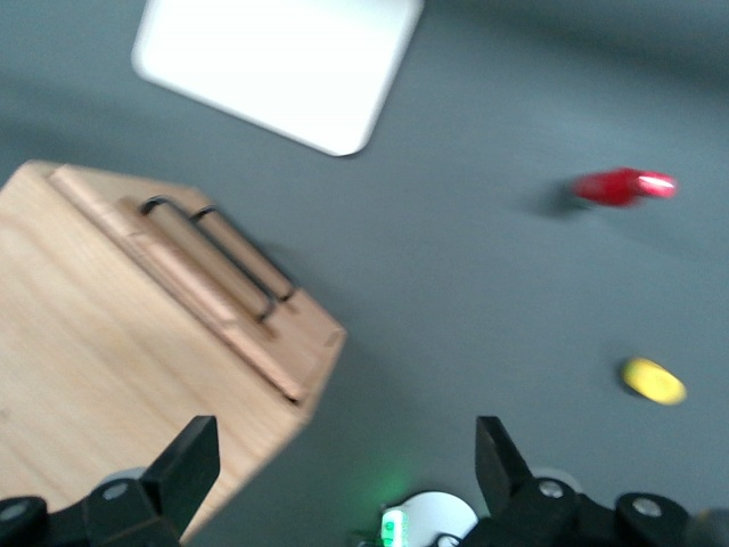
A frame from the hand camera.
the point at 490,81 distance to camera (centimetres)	65.6
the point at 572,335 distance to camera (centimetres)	70.1
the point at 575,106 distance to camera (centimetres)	65.3
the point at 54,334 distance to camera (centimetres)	37.3
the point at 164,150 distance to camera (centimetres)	70.3
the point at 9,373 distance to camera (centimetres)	38.1
